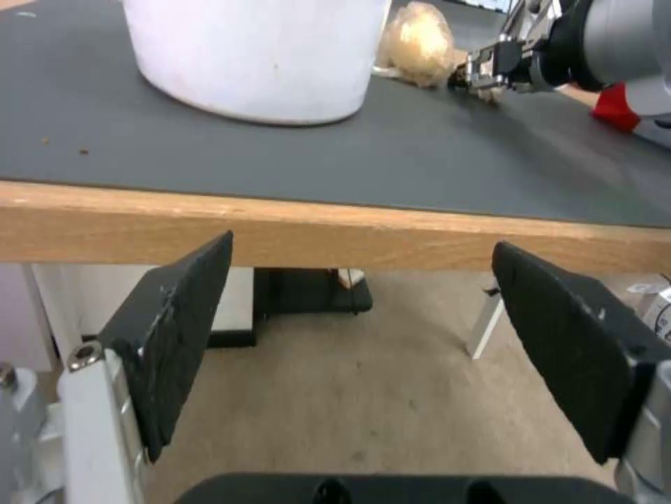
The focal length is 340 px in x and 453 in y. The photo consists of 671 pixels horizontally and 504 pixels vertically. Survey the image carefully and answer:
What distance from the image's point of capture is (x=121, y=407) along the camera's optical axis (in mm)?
70

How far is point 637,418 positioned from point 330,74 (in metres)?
0.20

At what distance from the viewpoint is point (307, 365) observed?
1.08 metres

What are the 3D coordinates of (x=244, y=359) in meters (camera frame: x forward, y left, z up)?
(1.061, 0.282, -0.248)

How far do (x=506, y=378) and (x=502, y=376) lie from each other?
0.01 metres

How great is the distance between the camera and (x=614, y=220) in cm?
23.7

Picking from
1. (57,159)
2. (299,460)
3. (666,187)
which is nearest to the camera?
(57,159)

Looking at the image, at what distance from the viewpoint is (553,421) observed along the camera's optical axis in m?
1.11

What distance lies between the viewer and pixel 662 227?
0.24 meters

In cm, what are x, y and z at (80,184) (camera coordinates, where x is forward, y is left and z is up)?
(14.8, 11.2, 2.3)

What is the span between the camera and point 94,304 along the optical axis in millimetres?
963

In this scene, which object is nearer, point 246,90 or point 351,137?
point 246,90

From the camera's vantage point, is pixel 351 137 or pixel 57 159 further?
pixel 351 137

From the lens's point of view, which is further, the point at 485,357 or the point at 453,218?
the point at 485,357

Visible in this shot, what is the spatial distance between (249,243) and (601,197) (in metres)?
0.27

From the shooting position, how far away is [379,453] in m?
0.92

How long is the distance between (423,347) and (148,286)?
4.027 feet

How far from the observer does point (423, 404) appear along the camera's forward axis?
1063mm

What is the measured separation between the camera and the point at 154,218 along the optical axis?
150mm

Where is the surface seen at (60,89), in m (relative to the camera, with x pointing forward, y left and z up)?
(0.205, 0.168, 0.075)

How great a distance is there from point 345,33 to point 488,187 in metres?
0.12

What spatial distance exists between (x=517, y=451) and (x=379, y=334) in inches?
19.73

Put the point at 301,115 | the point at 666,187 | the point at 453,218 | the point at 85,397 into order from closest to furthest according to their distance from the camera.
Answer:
the point at 85,397 → the point at 453,218 → the point at 301,115 → the point at 666,187
